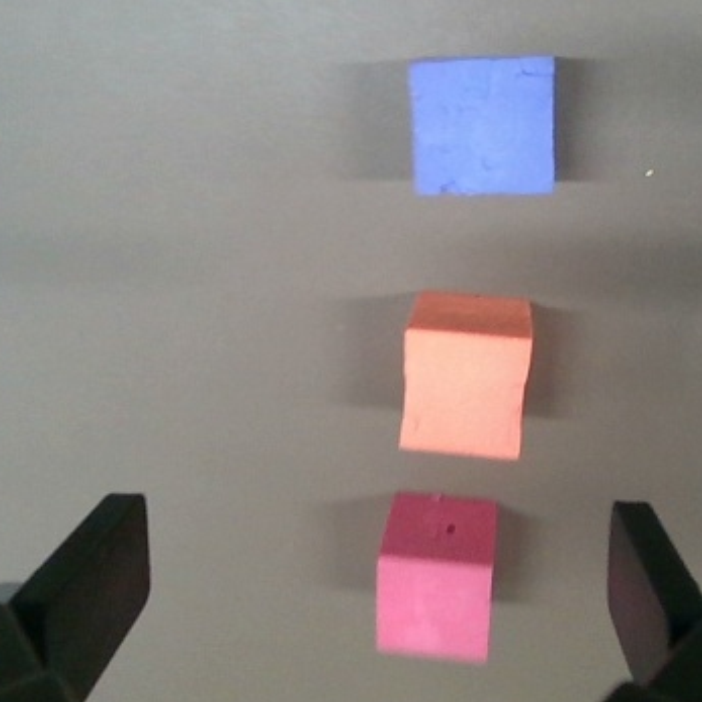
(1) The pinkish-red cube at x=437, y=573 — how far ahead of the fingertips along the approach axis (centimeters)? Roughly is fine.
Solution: 23 centimeters
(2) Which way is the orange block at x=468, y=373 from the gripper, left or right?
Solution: right
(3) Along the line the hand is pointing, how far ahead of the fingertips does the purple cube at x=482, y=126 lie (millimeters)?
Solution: 185 millimeters
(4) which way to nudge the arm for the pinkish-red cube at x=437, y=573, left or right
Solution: right
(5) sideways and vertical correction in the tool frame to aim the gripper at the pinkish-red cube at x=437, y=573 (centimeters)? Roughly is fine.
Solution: right: 1 centimeter, down: 12 centimeters
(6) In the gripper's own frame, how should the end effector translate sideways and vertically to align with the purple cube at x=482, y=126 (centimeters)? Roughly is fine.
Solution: right: 3 centimeters and up: 10 centimeters
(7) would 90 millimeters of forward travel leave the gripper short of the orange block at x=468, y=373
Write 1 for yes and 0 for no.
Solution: 1
